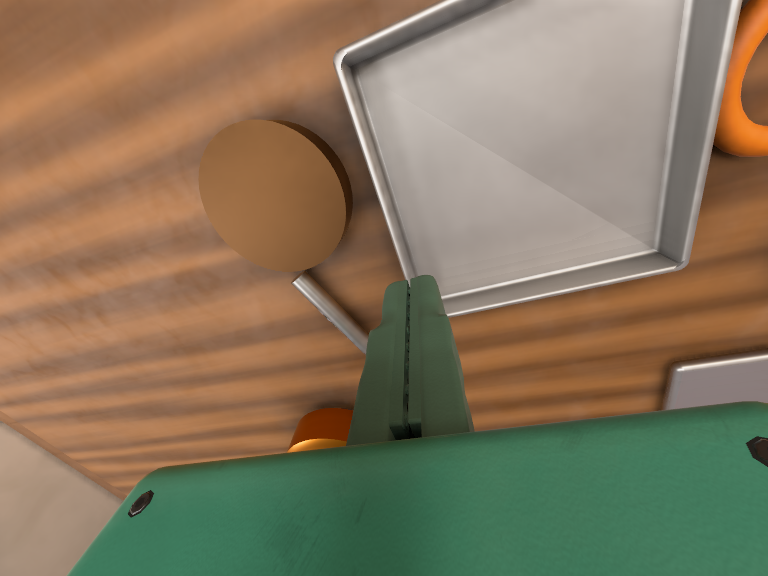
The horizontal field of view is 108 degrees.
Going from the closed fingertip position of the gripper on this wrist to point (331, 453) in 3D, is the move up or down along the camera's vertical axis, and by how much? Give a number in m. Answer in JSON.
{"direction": "down", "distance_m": 0.034}

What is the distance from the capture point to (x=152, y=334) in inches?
11.79

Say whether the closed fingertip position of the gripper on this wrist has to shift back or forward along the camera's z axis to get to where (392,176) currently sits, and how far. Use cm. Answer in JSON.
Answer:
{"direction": "forward", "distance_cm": 4.6}

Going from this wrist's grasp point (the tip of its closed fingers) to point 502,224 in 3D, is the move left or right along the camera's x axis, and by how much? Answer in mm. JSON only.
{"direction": "right", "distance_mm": 69}

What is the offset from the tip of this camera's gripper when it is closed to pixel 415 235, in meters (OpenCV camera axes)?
(0.008, -0.035, 0.066)

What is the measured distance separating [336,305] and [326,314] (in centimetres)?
1.2

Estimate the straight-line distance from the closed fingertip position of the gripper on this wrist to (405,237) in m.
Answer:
0.075

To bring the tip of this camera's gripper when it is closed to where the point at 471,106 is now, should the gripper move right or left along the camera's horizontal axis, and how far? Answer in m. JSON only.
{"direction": "right", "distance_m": 0.036}

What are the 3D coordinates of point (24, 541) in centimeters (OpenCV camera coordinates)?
(-257.2, 181.4, 201.7)

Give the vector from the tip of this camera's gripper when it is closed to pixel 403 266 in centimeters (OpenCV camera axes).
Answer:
(-0.2, -1.1, 5.6)

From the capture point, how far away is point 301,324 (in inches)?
10.77

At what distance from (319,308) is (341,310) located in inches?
0.76

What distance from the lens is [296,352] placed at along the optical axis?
29.4 centimetres

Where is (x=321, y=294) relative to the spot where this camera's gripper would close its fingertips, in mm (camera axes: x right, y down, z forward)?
(-69, 10, 94)

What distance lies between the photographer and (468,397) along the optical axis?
30.4cm

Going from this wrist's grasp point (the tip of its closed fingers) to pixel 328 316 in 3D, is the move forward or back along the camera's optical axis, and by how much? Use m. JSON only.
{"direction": "forward", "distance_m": 0.101}

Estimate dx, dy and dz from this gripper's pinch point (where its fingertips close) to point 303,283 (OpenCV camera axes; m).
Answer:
(-0.082, 0.001, 0.087)

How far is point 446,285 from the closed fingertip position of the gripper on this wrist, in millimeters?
92

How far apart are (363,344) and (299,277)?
0.084 metres

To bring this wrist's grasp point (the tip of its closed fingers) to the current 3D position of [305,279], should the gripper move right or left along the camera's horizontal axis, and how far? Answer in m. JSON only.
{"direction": "left", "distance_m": 0.081}
